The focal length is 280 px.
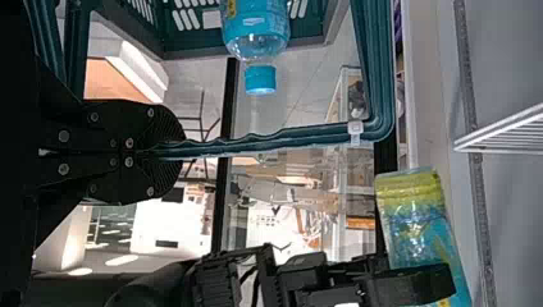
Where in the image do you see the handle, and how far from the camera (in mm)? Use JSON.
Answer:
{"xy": [288, 138], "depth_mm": 173}

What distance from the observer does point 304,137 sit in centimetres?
17.2

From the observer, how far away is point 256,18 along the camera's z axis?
23.0cm

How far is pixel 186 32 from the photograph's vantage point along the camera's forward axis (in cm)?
36.4

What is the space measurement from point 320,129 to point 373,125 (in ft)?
0.101

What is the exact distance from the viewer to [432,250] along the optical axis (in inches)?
9.50

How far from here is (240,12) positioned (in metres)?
0.230

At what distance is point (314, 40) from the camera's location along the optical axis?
36.5cm

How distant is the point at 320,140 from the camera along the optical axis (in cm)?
17.0

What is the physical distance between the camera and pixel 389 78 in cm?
16.7

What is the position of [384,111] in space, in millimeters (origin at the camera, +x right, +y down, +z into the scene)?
(68, -24, 166)

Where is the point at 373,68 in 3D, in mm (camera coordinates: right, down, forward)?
(62, -51, 170)

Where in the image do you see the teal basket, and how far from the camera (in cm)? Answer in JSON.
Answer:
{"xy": [205, 40], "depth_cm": 37.1}
